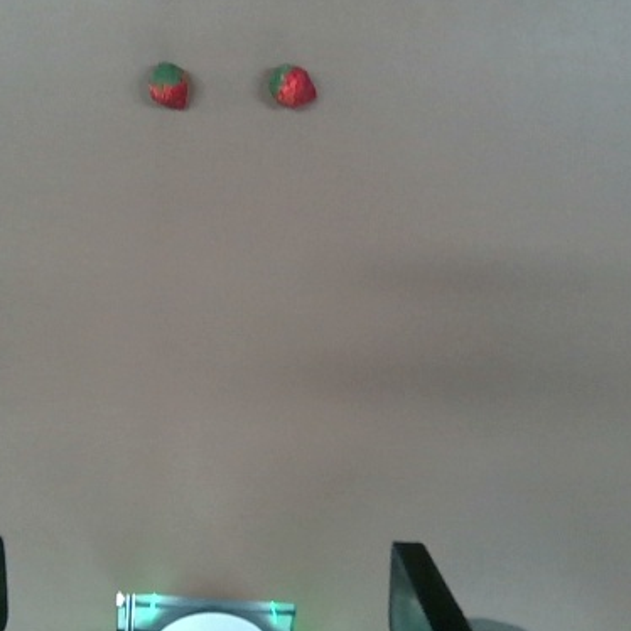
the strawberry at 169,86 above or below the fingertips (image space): Above.
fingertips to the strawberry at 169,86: 428 millimetres.
